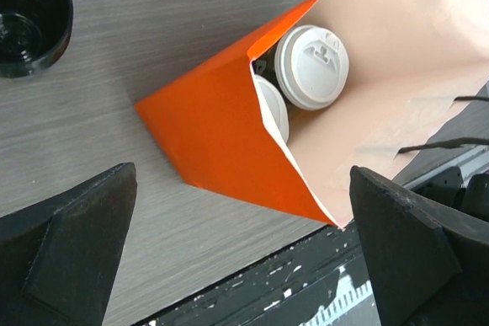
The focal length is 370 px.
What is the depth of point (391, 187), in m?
0.11
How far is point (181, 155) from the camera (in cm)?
36.8
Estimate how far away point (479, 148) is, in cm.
71.1
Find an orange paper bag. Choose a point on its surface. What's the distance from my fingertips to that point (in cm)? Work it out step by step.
Where the fingertips would meet: at (242, 171), depth ≈ 14.9 cm
Orange paper bag: at (410, 16), depth ≈ 32.3 cm
Forward = object depth − fingertip depth = 32.3 − 14.9 = 17.4 cm
Right of the fingertips ≈ 14.7 cm
Down from the fingertips ≈ -11.7 cm
Straight-line distance = √(forward² + right² + down²) = √(17.4² + 14.7² + (-11.7)²) = 25.6 cm
